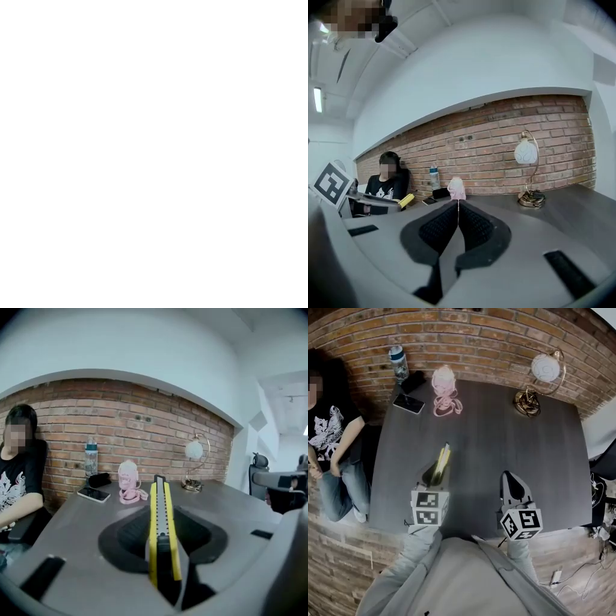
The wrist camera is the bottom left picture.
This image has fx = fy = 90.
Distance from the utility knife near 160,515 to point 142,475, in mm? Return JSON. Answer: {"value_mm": 553}
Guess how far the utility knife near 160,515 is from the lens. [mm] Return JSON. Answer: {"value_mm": 99}
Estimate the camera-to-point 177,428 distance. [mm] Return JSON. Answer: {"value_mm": 652}
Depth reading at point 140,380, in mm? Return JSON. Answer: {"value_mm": 438}
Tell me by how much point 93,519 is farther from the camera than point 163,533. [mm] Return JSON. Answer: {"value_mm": 165}
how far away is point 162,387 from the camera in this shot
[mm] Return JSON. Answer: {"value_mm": 492}
